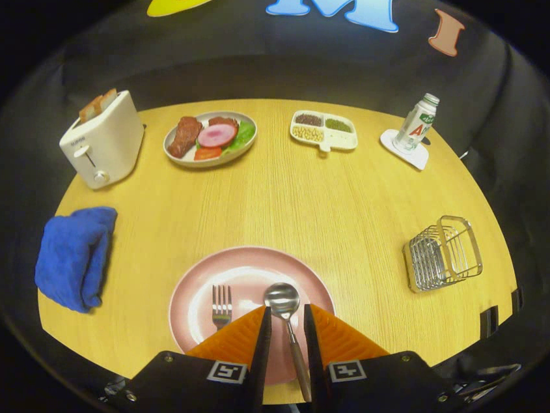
Any idea how far the spoon @ (282, 301) is from the bottle @ (418, 122)? Round it. Write numbers in words.
Twenty inches.
With the fork @ (221, 305) as zero, what's the depth of the bottle @ (418, 122)? Round it. Write numbers in words.
Six inches.
Give the depth of the table @ (292, 202) relative to the camera. Round it. Write numbers in words.
Fourteen inches.
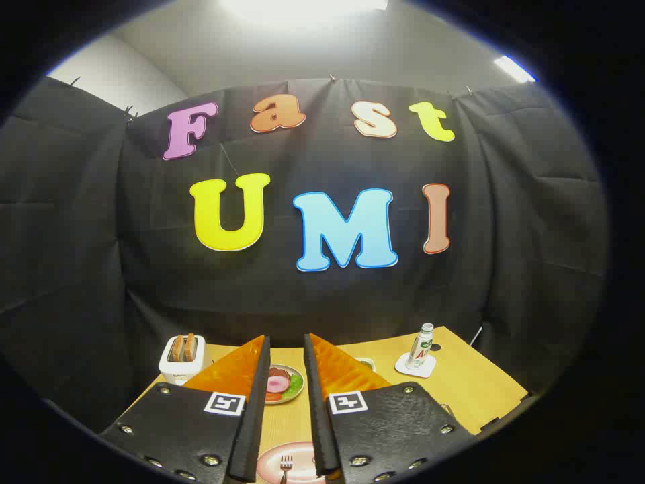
Any idea how far the white toaster @ (182, 357) is from the bottle @ (423, 344)? Round it. Write numbers in words.
Twenty-seven inches.
With the white toaster @ (182, 357) as zero, what's the depth of the bottle @ (423, 344)? Round it. Write numbers in words.
Six inches.
Give the depth of the point at (230, 125) relative to the camera. Round it. Write numbers in words.
Twenty-nine inches.
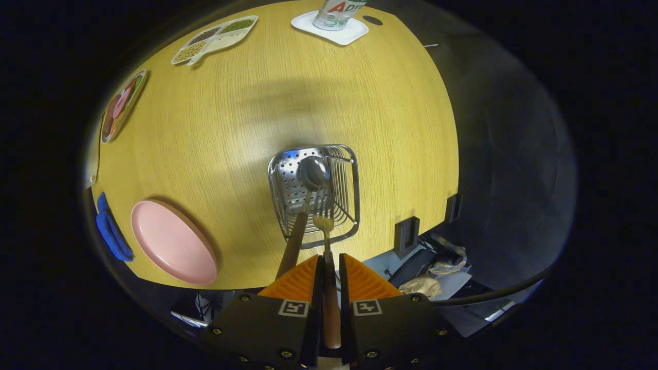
Any idea how far the wooden bench @ (256, 113) is from the point at (222, 89)? Round it. Write numbers in words.
Three inches.
Give the depth of the wooden bench @ (256, 113) relative to the camera. Round it. Write numbers in words.
Eight inches.
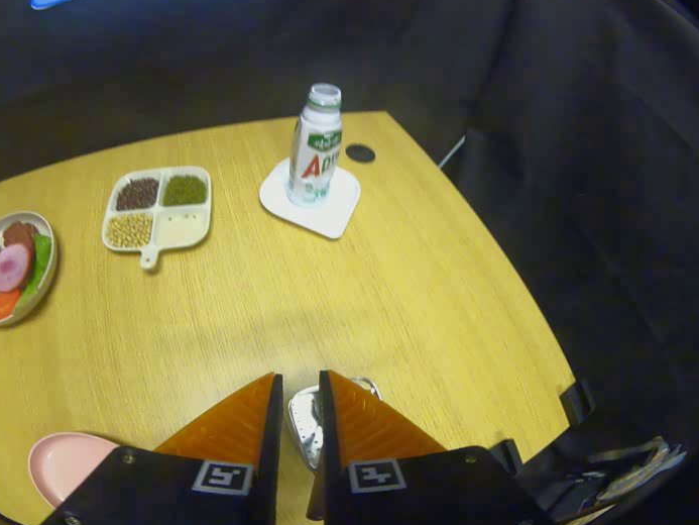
Any idea how far the white coaster @ (313, 216) is from the wooden table @ (277, 298)? Round it. Write numbers in words.
Six inches.
Give the depth of the point at (208, 23) relative to the camera. Round it. Write numbers in words.
Thirteen inches.
